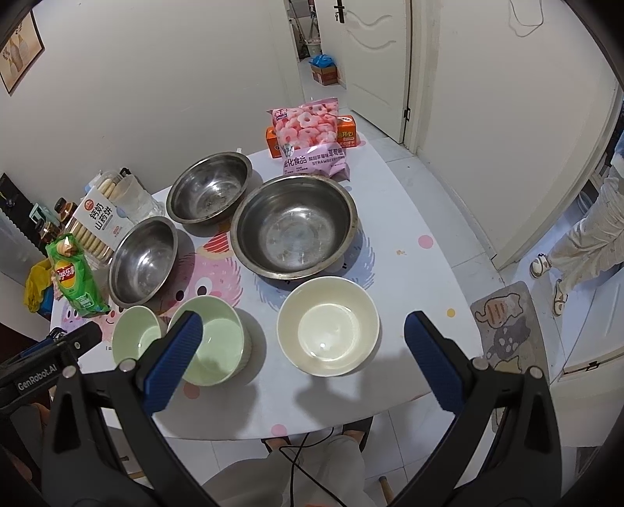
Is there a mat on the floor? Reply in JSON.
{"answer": "yes"}
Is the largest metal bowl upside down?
No, it's upright.
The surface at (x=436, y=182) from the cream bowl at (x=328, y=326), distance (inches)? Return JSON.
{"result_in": 52.1}
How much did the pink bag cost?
Can't tell from the photo.
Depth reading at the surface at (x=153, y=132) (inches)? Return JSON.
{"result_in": 33.7}
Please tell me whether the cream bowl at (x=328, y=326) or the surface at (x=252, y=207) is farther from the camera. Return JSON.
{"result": "surface at (x=252, y=207)"}
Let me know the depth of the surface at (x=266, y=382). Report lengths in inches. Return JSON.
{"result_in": 10.8}
